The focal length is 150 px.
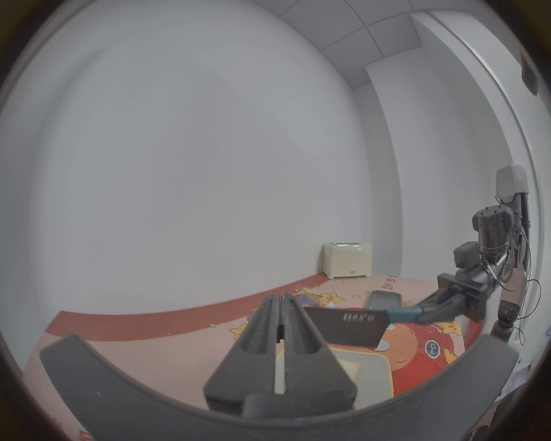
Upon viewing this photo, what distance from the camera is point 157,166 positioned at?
368 millimetres

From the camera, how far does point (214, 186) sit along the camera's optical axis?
483 millimetres

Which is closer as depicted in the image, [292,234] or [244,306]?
[244,306]

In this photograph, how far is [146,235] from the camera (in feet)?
1.09

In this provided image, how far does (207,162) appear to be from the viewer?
0.47 metres

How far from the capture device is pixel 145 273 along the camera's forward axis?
1.025ft

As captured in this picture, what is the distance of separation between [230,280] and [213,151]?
460mm

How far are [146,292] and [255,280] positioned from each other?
0.36 m

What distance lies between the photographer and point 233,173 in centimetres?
53.5

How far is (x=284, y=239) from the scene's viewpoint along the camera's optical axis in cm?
64.1

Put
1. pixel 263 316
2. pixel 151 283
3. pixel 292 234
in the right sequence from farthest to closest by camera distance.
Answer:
pixel 292 234 > pixel 151 283 > pixel 263 316

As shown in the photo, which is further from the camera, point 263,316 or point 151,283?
point 151,283

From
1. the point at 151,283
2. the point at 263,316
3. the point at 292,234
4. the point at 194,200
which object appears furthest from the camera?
the point at 292,234

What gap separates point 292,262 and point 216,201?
1.335 ft

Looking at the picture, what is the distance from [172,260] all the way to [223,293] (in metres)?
0.19

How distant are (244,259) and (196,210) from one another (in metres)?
0.23

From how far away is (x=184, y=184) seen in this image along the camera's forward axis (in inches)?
16.52

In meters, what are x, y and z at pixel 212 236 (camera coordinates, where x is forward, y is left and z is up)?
(0.456, 0.208, -0.050)

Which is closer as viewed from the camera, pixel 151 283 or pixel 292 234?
pixel 151 283

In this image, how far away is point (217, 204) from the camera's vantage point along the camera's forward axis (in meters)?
0.48

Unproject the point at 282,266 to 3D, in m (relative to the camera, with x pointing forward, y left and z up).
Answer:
(0.613, -0.023, -0.190)

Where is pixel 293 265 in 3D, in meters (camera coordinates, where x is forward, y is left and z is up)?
(0.650, -0.071, -0.199)

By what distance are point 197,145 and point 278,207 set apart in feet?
1.31
